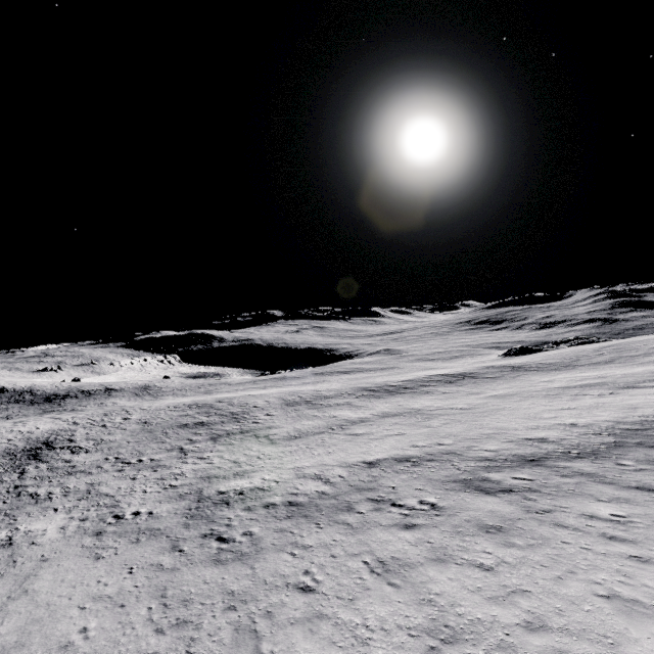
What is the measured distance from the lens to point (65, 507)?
21031 millimetres

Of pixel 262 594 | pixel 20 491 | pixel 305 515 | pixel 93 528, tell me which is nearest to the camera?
pixel 262 594

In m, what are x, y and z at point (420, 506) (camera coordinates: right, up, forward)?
(3.89, -7.46, 13.61)

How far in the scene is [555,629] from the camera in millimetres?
7223

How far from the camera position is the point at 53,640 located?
9.76 meters

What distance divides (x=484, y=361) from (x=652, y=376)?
1899 inches

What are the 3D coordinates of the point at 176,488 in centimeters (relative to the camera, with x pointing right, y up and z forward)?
(-988, -1062, 2144)

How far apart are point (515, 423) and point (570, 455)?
692cm

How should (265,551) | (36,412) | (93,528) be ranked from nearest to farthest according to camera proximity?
(265,551) → (93,528) → (36,412)

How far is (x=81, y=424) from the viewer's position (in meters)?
41.4

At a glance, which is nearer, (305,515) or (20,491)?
(305,515)

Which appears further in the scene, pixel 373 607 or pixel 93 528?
pixel 93 528

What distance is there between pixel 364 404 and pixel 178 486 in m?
24.0

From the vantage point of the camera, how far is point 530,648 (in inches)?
272

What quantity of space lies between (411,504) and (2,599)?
53.6ft

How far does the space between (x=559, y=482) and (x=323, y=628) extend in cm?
1113

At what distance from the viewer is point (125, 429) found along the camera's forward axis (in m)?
38.5

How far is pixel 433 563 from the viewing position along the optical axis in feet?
32.9

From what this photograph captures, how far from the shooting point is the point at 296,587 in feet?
32.9

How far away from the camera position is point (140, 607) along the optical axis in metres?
10.5

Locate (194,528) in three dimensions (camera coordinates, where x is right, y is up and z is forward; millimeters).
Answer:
(-6213, -9475, 15352)

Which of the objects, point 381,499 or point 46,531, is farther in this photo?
point 46,531

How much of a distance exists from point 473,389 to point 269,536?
3473 centimetres
